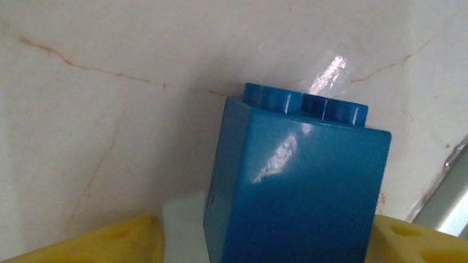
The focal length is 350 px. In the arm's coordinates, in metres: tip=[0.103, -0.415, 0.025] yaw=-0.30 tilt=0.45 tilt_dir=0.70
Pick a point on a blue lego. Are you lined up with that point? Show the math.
Blue lego: at (299, 167)
Spot straight below the gripper: (259, 233)
Error right in the image ≈ 0.002 m
Error up in the image ≈ 0.024 m
Image right, in the arm's axes = (cos(yaw), sin(yaw)) = (cos(-0.30), sin(-0.30)) = (0.955, -0.296)
Image up, in the arm's axes = (-sin(yaw), cos(yaw)) = (0.296, 0.955)
Move = error right × image right + error up × image up = 0.002 × (0.955, -0.296) + 0.024 × (0.296, 0.955) = (0.009, 0.022) m
New position = tip + move = (0.103, -0.415) + (0.009, 0.022) = (0.112, -0.393) m
Distance to move = √(0.009² + 0.022²) = 0.024 m
Lined up (within 0.02 m)? 0.024 ≥ 0.02, so no
